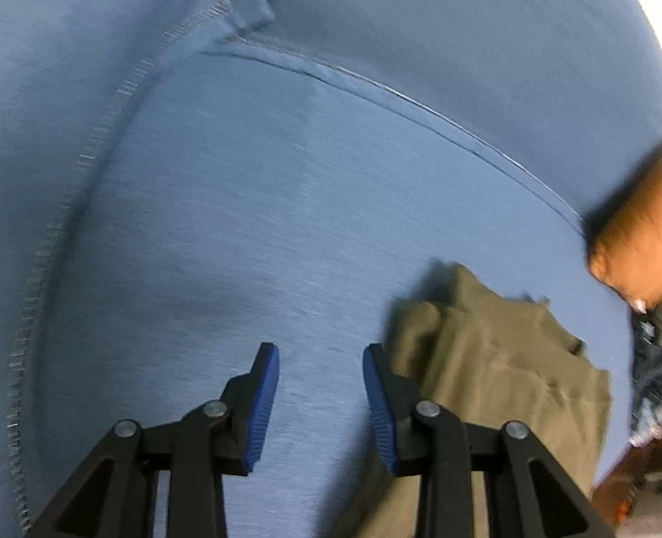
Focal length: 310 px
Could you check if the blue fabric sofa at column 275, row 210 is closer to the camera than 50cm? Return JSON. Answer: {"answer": true}
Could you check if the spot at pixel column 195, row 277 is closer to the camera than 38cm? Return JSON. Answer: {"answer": true}
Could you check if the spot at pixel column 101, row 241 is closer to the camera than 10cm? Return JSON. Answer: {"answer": false}
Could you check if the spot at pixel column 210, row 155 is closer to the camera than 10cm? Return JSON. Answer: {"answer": false}
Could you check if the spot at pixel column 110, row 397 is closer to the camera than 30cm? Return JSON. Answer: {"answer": true}
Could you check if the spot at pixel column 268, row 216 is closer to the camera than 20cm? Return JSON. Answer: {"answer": false}
